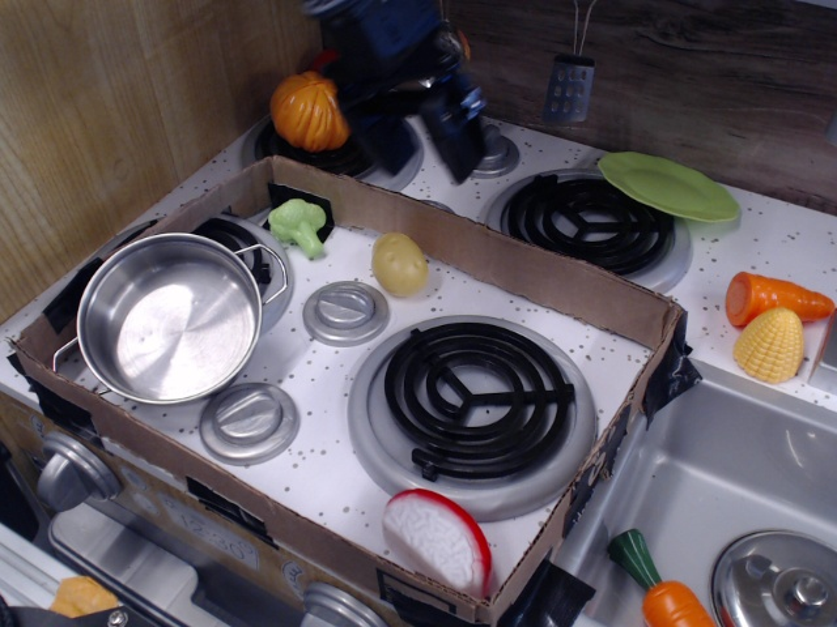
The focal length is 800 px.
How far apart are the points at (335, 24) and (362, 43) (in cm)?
1.6
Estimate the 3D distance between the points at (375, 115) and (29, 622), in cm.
29.1
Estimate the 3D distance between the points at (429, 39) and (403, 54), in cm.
1.6
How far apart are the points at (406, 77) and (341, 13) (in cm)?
4.1
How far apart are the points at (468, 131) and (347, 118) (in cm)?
6.9
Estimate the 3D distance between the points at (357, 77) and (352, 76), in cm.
0.4
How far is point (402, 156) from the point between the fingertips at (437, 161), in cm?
2.6
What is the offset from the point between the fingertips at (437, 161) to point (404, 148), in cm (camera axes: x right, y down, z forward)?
-1.8, -1.1, 1.6
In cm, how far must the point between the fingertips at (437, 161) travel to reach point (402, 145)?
2.7
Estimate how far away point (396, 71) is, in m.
0.383
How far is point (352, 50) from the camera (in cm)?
38.2
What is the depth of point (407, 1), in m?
0.381
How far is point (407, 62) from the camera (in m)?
0.384
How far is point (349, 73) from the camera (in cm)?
39.9
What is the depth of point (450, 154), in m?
0.395
